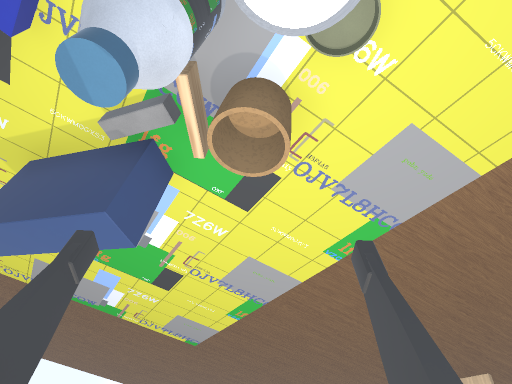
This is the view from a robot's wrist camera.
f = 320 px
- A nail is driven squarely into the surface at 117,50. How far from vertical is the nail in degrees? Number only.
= 90
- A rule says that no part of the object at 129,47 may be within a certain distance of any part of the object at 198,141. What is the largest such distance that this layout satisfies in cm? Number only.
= 2
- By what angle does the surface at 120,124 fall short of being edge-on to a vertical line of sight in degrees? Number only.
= 90
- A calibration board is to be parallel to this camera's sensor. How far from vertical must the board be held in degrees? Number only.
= 45
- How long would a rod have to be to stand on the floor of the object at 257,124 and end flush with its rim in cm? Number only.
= 5
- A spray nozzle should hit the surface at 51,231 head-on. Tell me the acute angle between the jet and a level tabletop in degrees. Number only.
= 90
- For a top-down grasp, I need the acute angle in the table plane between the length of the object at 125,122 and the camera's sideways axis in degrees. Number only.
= 20
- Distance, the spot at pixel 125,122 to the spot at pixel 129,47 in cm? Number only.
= 17
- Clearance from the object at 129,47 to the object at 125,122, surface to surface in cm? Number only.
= 6
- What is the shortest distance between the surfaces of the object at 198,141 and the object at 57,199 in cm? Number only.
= 5
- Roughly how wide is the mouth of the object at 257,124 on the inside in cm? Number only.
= 6
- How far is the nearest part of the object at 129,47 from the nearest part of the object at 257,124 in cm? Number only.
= 4
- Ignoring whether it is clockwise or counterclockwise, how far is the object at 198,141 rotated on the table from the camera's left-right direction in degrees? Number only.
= 87
